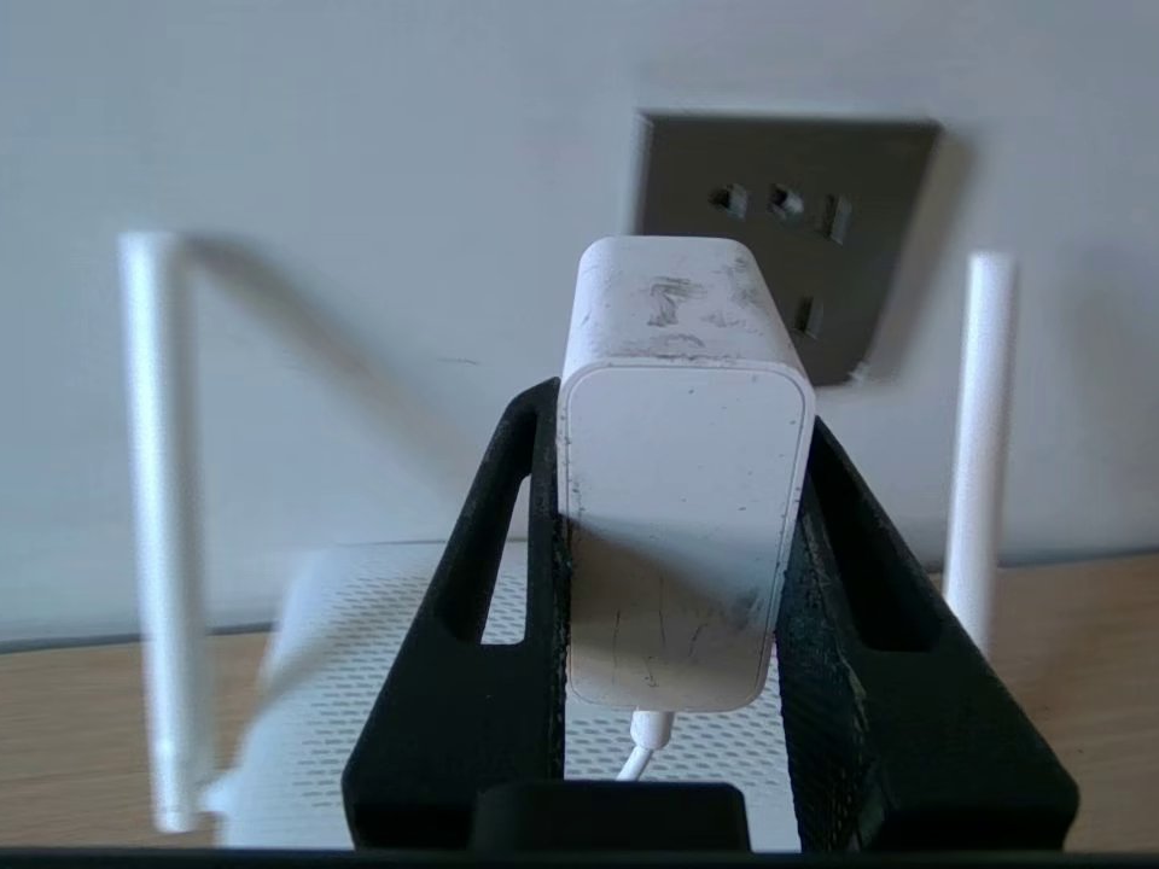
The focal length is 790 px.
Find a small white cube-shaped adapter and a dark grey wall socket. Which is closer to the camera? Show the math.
Small white cube-shaped adapter: at (685, 388), depth ≈ 9.4 cm
Dark grey wall socket: at (792, 185), depth ≈ 22.2 cm
Depths: 9.4 < 22.2
Answer: small white cube-shaped adapter
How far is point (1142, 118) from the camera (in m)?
0.24
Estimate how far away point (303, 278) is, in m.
0.23
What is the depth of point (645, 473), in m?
0.10
